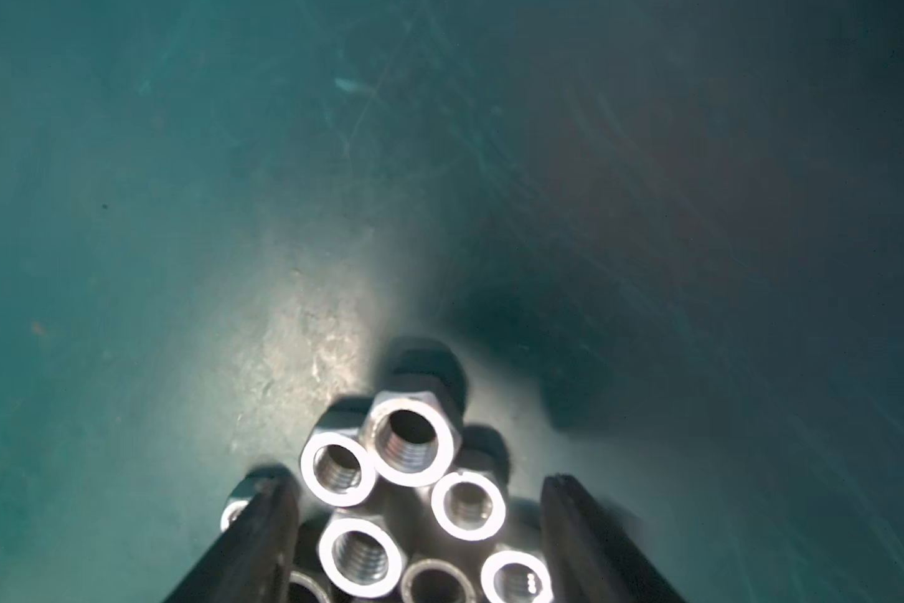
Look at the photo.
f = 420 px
In the wrist camera image, what side-to-side and up-down translation aligns the tool tip with the hex nut @ [411, 428]? Answer: right: 0.1cm / up: 0.4cm
How much does the wrist need to advance for the fingertips to be even with the hex nut @ [411, 428]? Answer: roughly 2.3cm
